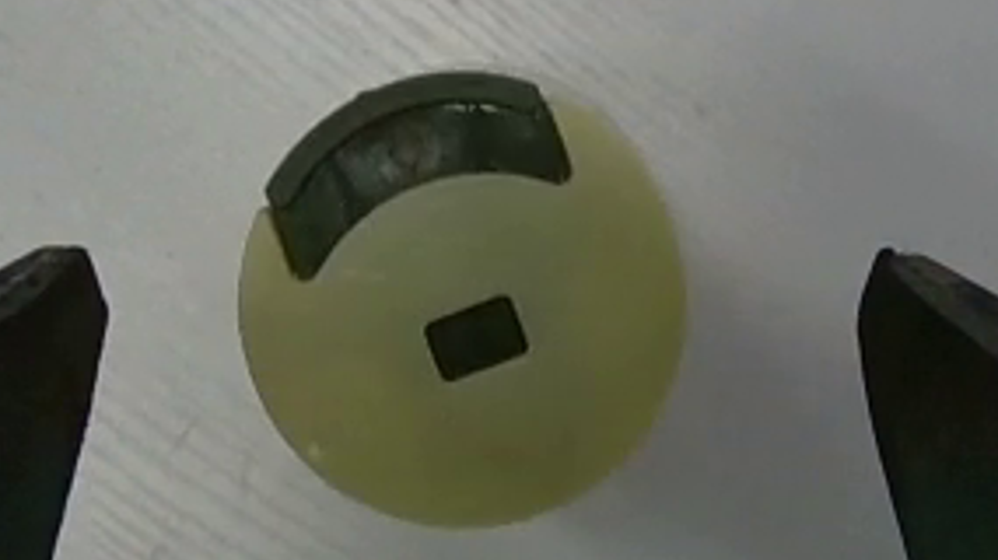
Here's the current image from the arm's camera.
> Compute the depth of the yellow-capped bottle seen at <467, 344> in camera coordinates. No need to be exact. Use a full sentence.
The yellow-capped bottle seen at <467, 344> lies at roughly 14 cm from the camera.
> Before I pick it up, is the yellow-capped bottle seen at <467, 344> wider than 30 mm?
Yes.
